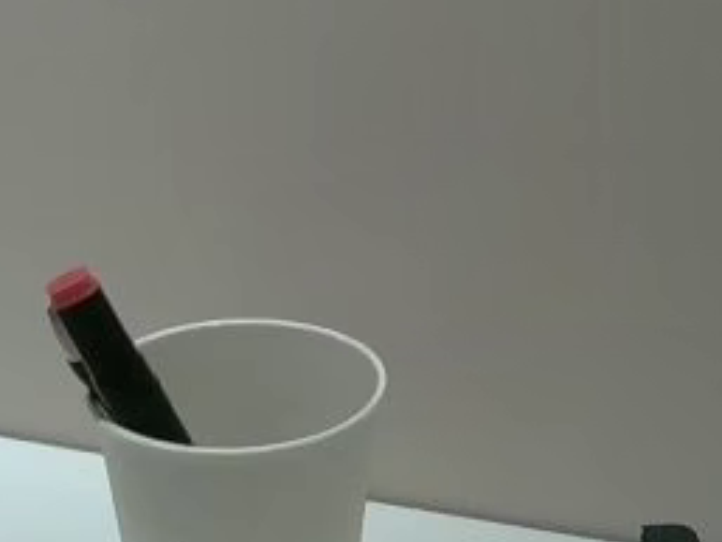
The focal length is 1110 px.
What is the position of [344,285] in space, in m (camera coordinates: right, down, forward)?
(-0.007, 0.006, 0.455)

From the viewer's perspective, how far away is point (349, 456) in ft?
1.065

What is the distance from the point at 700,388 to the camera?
1.390ft

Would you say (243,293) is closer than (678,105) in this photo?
No

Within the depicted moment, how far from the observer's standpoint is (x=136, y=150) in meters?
0.462

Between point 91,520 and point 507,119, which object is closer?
point 507,119

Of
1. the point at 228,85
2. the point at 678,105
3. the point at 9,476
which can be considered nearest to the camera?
the point at 678,105

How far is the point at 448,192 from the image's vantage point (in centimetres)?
42.5

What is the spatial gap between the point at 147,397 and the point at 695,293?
0.210 metres

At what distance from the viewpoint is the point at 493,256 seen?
42.9 cm

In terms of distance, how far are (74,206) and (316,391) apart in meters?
0.169

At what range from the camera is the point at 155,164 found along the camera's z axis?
1.513ft

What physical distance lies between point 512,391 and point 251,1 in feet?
0.609

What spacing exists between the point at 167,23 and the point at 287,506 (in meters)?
0.210

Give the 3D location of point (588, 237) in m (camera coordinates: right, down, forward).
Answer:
(0.085, -0.013, 0.414)

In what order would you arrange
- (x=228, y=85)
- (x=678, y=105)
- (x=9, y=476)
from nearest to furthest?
1. (x=678, y=105)
2. (x=228, y=85)
3. (x=9, y=476)

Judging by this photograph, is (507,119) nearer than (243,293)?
Yes

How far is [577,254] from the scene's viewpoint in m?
0.418

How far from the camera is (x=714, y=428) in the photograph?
428 millimetres

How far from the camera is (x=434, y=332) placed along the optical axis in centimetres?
45.0

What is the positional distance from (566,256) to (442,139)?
0.065 metres

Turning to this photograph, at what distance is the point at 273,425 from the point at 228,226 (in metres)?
0.111

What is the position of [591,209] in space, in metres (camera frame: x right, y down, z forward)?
(0.086, -0.023, 0.409)
